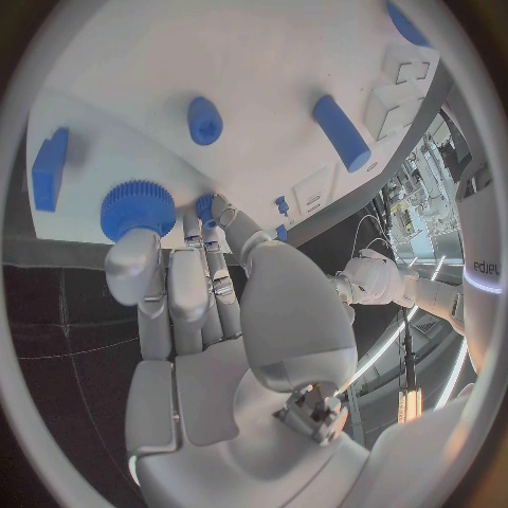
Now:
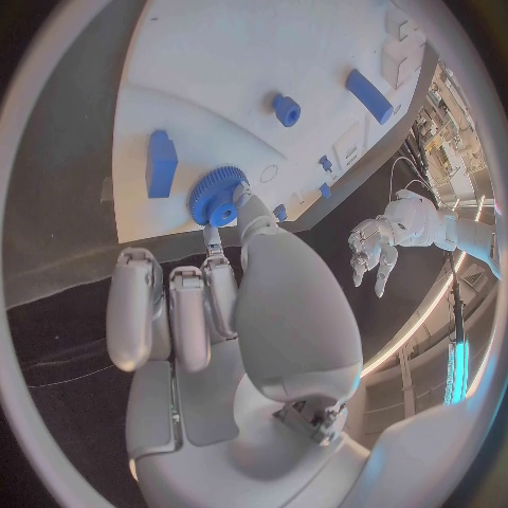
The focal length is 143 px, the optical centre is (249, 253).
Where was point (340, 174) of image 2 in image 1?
[299, 219]
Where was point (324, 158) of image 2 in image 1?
[281, 199]
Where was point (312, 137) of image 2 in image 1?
[262, 170]
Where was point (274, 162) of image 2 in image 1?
[212, 190]
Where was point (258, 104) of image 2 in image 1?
[169, 107]
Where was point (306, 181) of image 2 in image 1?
[257, 219]
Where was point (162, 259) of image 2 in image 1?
[85, 264]
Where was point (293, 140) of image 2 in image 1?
[232, 168]
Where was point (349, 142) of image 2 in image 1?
[312, 188]
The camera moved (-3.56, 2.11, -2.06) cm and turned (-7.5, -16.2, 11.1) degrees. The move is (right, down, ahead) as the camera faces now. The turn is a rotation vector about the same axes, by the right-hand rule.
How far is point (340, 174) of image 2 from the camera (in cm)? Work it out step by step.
Same point in image 1: (299, 219)
Lens distortion: too large to triangulate
Depth by eye ~ 26.9 cm
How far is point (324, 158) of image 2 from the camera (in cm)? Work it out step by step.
Same point in image 1: (281, 199)
Lens distortion: too large to triangulate
Depth by eye ~ 17.3 cm
